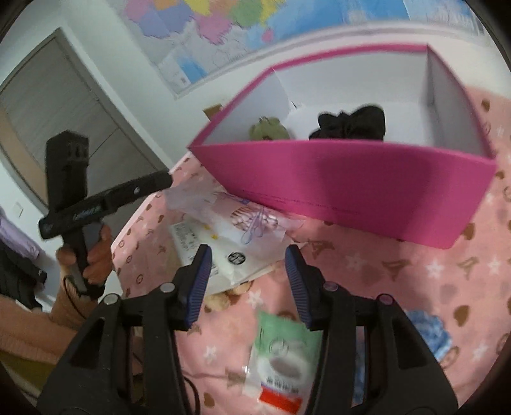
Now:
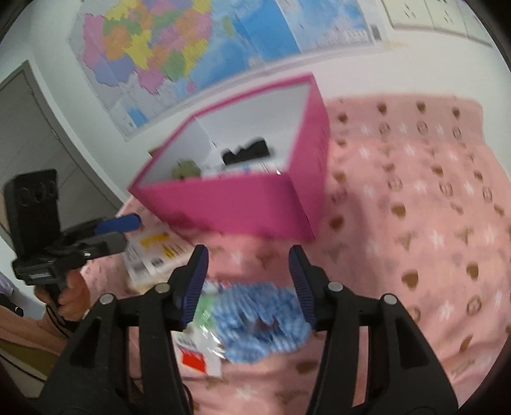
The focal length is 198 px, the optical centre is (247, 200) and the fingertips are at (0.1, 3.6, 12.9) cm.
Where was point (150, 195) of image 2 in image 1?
[218, 156]
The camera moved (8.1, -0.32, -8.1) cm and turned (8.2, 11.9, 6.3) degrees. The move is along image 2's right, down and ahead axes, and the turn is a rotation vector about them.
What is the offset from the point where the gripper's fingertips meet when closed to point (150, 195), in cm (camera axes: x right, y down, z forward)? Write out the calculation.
Same point in image 1: (218, 156)
Lens distortion: too large to triangulate
Depth ≈ 26.4 cm
Right of the camera ≈ -14.2 cm
Down from the camera ≈ -0.7 cm
From the fingertips = (right, down, depth) − fingertips = (-14.2, -0.7, 26.4) − (0.1, 3.6, 12.9) = (-14.3, -4.3, 13.5) cm
Would closing now pinch that exact spot? no
